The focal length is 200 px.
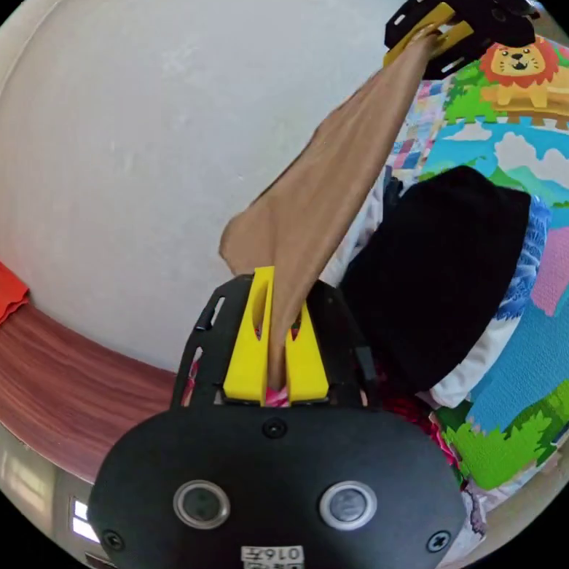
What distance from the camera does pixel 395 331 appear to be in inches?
12.92

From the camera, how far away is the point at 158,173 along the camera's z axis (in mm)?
733

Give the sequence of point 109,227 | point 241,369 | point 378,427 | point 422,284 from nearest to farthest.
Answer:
1. point 378,427
2. point 241,369
3. point 422,284
4. point 109,227

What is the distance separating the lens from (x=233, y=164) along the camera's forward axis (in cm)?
79.9

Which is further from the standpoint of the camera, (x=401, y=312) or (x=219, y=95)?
(x=219, y=95)

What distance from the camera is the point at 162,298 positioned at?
104.3 cm

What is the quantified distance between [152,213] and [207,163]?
35.4 cm

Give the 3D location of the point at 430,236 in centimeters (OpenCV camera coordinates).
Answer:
(24.6, -7.5, 28.6)

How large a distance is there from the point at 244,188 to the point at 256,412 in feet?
3.149

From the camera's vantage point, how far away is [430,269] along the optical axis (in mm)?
283

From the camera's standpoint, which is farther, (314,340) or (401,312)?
(401,312)

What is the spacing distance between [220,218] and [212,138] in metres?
0.376

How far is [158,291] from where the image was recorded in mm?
1016

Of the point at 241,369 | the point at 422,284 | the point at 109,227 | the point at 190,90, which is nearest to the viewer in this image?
the point at 241,369

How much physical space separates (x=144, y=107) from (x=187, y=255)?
763 millimetres

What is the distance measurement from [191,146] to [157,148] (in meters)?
0.164

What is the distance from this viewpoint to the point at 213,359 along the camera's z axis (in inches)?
2.82

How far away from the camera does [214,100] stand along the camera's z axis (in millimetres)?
630

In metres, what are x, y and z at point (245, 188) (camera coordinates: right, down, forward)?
(-0.182, -0.441, 0.866)

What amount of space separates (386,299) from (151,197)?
1.007 metres

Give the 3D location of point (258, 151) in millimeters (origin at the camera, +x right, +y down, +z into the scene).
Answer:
(-118, -593, 795)

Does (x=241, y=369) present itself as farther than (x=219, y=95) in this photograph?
No

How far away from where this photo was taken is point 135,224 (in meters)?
0.816
